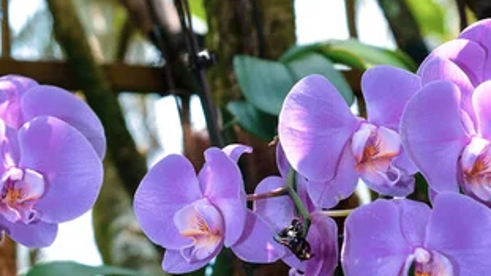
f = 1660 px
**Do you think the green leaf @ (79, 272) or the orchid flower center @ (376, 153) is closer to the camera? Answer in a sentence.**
The orchid flower center is the nearer one.

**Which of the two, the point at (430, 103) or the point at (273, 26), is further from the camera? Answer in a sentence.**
The point at (273, 26) is the farther one.

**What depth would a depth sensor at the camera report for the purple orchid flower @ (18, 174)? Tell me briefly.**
Approximately 34.8 in.

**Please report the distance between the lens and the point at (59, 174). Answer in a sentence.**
The point at (59, 174) sits about 35.4 in away.

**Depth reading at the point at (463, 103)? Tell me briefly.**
Looks like 32.7 in.

